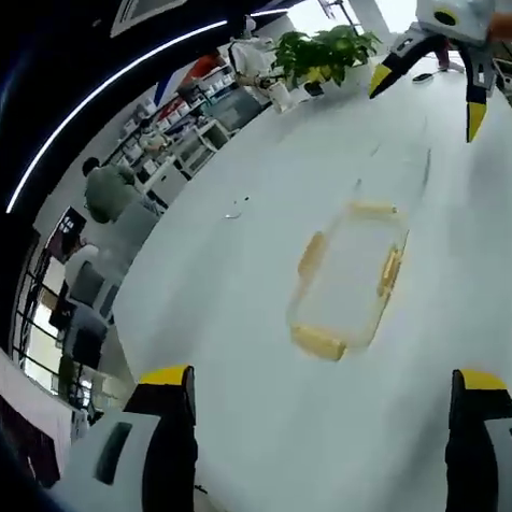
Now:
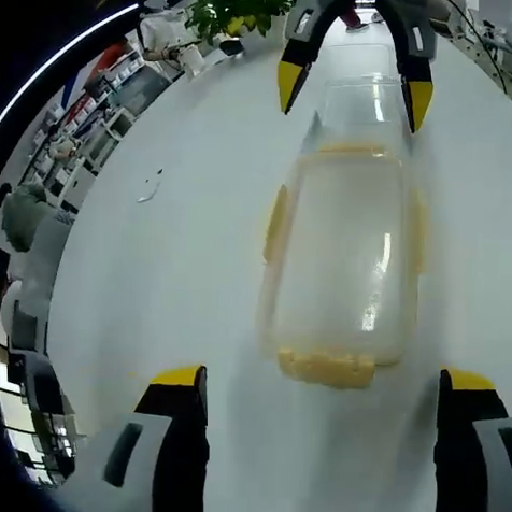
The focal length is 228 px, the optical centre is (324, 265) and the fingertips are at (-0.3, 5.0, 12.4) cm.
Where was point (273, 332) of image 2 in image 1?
[295, 317]
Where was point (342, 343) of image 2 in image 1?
[330, 328]
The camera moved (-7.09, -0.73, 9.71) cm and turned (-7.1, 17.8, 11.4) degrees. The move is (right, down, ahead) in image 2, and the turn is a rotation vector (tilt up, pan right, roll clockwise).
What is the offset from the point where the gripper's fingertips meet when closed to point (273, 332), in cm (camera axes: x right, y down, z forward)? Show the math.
Match in image 1: (295, 317)
Lens distortion: small
Corrected for the turn = (295, 317) rotated by (7.1, -17.8, -11.4) degrees = (229, 303)
Disparity in x = 229 − 273 = -44 px
Pixels from centre = 229 − 324 = -95 px
Depth = (focal length × move right − pixels from centre × move ahead) ÷ disparity = (228 × (-7.09) − (-95) × 9.71) ÷ (-44) = (-1616.52 − (-922.45)) ÷ (-44) = -694.07 ÷ (-44) = 15.8 cm
Right of the camera ≈ -3.7 cm
Down from the camera ≈ 4.9 cm
From the fingertips = (right, down, depth) − fingertips = (-3.7, 4.9, 15.8) − (-0.3, 5.0, 12.4) = (-3.4, -0.1, 3.4) cm
Is that point where the fingertips would close? no
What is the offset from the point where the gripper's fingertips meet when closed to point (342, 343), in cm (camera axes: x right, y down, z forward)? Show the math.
Match in image 1: (330, 328)
Lens distortion: small
Corrected for the turn = (330, 328) rotated by (7.1, -17.8, -11.4) degrees = (268, 305)
Disparity in x = 268 − 342 = -74 px
Pixels from centre = 268 − 324 = -56 px
Depth = (focal length × move right − pixels from centre × move ahead) ÷ disparity = (228 × (-7.09) − (-56) × 9.71) ÷ (-74) = (-1616.52 − (-543.76)) ÷ (-74) = -1072.76 ÷ (-74) = 14.5 cm
Right of the camera ≈ 1.2 cm
Down from the camera ≈ 5.2 cm
From the fingertips = (right, down, depth) − fingertips = (1.2, 5.2, 14.5) − (-0.3, 5.0, 12.4) = (1.5, 0.2, 2.1) cm
Is that point where the fingertips would close? no
